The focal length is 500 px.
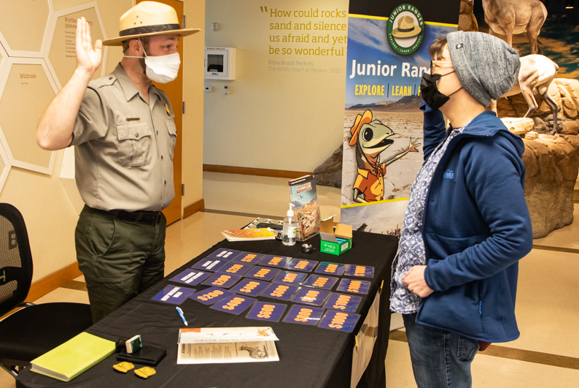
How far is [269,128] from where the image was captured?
8224 mm

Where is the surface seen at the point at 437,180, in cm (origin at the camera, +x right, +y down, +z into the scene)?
(43, -4, 146)

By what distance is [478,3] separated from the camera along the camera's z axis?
11168 mm

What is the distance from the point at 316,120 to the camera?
796 centimetres

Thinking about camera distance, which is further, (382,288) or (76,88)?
(382,288)

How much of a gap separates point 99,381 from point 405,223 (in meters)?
1.00

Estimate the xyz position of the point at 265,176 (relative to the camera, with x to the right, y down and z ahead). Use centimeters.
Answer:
(-39, -29, 836)

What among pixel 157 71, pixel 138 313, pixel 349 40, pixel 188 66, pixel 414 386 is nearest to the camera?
pixel 138 313

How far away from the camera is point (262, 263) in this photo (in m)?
2.17

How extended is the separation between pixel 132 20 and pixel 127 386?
56.2 inches

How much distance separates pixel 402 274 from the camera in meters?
1.60

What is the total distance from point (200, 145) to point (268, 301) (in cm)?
437

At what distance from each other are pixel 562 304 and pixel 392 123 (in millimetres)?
1976

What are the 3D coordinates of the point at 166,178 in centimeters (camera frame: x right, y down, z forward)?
(-54, -7, 220)

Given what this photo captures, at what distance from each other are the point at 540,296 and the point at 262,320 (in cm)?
314

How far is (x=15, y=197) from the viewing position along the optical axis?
3363mm

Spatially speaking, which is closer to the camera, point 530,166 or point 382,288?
point 382,288

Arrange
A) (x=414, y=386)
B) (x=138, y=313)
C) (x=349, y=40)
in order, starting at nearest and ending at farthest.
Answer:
(x=138, y=313)
(x=414, y=386)
(x=349, y=40)

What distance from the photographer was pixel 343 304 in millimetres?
1811

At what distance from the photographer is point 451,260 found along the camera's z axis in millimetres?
1404

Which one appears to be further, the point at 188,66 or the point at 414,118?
the point at 188,66

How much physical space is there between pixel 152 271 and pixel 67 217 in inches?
76.9

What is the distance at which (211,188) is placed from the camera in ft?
24.0
